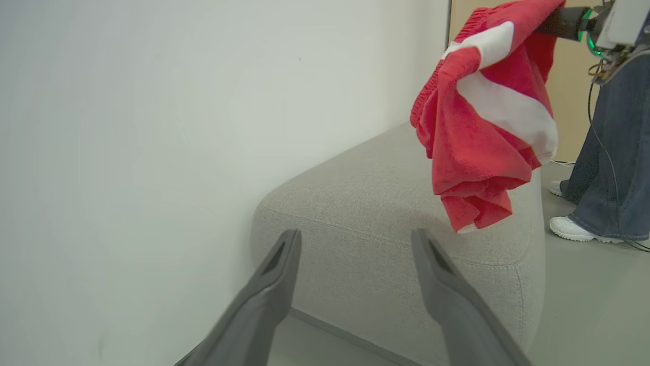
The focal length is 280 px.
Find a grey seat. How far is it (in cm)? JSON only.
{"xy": [355, 203], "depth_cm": 49.6}
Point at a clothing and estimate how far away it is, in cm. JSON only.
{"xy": [637, 119], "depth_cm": 69.1}
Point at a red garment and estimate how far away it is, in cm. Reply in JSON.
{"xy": [482, 120], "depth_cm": 23.9}
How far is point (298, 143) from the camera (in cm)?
71.5
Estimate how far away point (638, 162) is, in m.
0.723
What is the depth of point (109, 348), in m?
0.432
